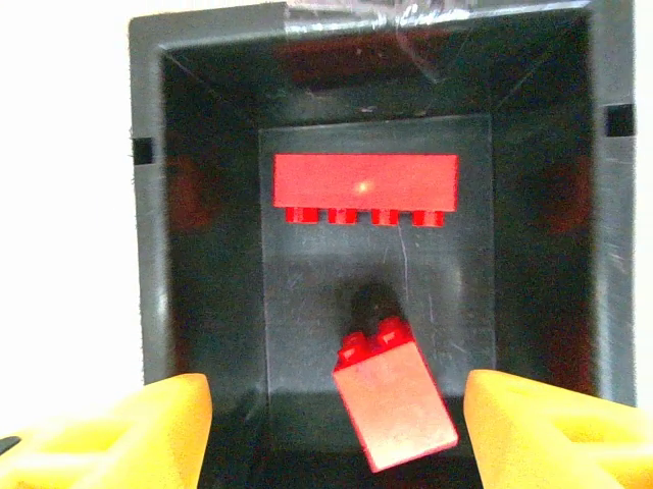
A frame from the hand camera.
Q: How much further along its pointing direction must the tool tip go to reach the level of the long red brick located at x=364, y=183?
A: 10.0 cm
B: 6.5 cm
A: B
Q: How much further along its pointing direction must the tool tip go to reach the level of the small red brick located at x=396, y=402?
A: 5.5 cm
B: 11.0 cm
C: 2.7 cm
A: C
Q: How much further along its pointing direction must the tool tip go to reach the level of the black bin located at x=214, y=255?
A: 4.5 cm
B: 2.7 cm
A: A
Q: Is the long red brick located at x=364, y=183 to your left, gripper-wise?
A: No
B: Yes
A: A
